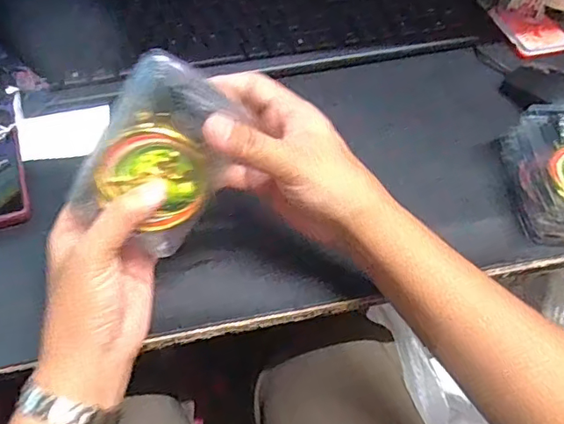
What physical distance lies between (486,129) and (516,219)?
9.7 cm

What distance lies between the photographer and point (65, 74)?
1.494 ft

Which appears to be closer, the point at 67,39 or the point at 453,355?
the point at 453,355

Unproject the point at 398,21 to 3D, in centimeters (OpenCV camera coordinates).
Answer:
(12.1, -19.8, 53.8)

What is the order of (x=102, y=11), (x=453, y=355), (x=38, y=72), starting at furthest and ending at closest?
1. (x=102, y=11)
2. (x=38, y=72)
3. (x=453, y=355)

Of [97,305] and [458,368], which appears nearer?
[97,305]

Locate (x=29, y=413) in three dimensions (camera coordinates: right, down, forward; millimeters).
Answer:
(-136, 108, 284)

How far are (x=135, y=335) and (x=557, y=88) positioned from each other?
429 mm

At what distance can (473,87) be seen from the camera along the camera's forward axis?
52.6 centimetres

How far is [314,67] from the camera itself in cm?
51.2

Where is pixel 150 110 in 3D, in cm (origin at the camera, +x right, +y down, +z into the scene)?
(-7.4, -5.8, 29.1)

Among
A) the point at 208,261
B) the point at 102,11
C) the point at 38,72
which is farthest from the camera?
the point at 102,11

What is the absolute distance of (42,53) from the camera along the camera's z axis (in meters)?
0.458

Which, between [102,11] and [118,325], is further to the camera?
[102,11]

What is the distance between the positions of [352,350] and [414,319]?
0.568ft

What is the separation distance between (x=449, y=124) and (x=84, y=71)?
0.344 metres

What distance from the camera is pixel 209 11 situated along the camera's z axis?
509 millimetres

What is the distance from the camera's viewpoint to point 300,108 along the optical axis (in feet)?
1.057

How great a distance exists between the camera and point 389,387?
48.6cm

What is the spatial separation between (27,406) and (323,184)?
7.96 inches

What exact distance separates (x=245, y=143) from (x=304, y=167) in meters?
0.038

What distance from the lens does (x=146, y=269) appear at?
1.175ft

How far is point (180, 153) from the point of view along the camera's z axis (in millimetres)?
303
